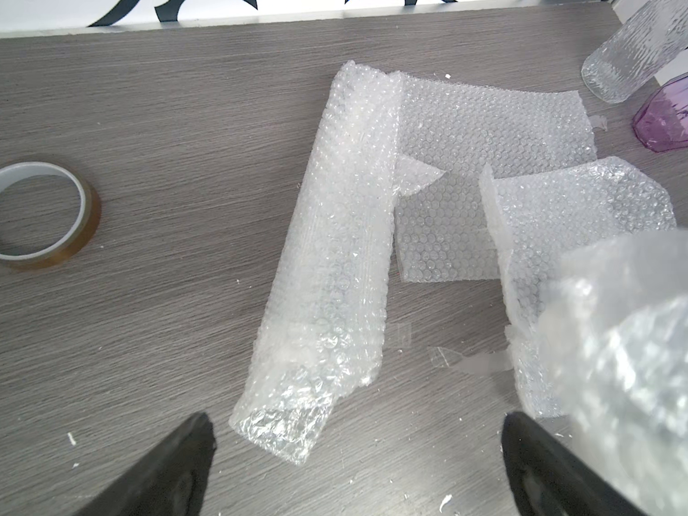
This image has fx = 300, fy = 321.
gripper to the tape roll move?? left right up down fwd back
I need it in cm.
left: 27.7 / up: 0.4 / forward: 18.7
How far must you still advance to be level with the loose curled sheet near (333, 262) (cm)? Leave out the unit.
13.0
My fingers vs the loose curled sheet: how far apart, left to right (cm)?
left: 1.3
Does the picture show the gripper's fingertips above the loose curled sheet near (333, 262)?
no
